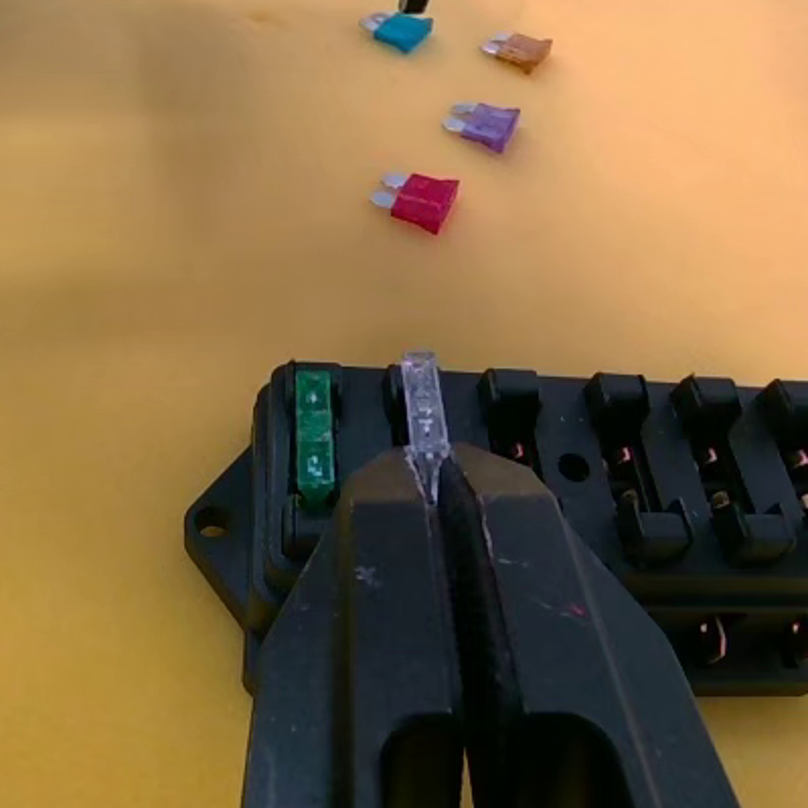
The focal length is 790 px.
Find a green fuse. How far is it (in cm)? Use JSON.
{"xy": [314, 448], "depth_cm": 11.4}
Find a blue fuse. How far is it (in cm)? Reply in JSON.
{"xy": [401, 31], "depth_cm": 24.9}
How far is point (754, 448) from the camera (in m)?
0.13
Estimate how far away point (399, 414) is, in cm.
12.1
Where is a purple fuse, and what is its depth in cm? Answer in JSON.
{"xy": [487, 124], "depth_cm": 22.5}
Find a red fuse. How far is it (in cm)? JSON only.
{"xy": [420, 199], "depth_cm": 19.5}
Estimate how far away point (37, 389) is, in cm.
14.9
